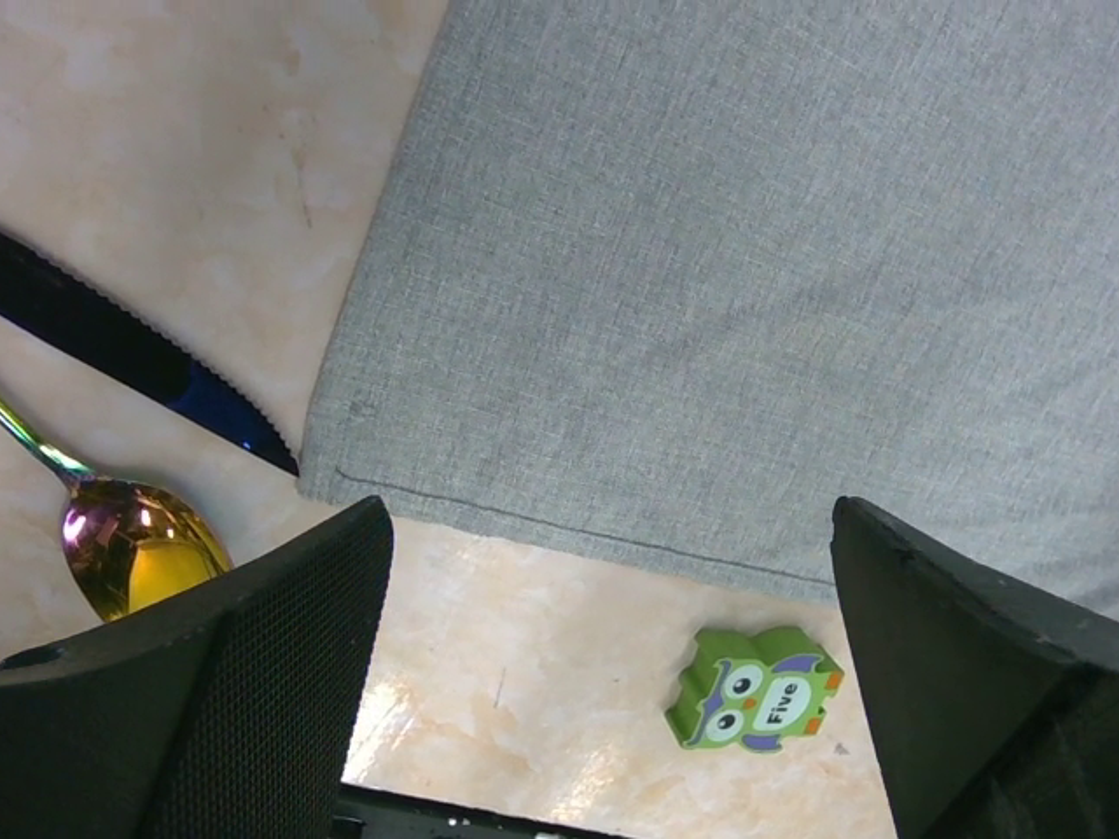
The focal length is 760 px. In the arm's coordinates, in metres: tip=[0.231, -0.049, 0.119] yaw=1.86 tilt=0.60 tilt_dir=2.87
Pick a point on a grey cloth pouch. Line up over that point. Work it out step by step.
Grey cloth pouch: pixel (808, 252)
Spot straight below the gripper: (499, 366)
Error right in the image ≈ 0.109 m
Error up in the image ≈ 0.031 m
Image right, in the arm's axes = (cos(yaw), sin(yaw)) = (cos(1.86), sin(1.86)) = (-0.285, 0.958)
Image up, in the arm's axes = (-sin(yaw), cos(yaw)) = (-0.958, -0.285)
Move = error right × image right + error up × image up = 0.109 × (-0.285, 0.958) + 0.031 × (-0.958, -0.285) = (-0.061, 0.096) m
Target = tip + move = (0.231, -0.049) + (-0.061, 0.096) = (0.170, 0.047) m
Distance to move = √((-0.061)² + 0.096²) = 0.114 m
Lined up to begin with (within 0.02 m)? 0.114 ≥ 0.02, so no
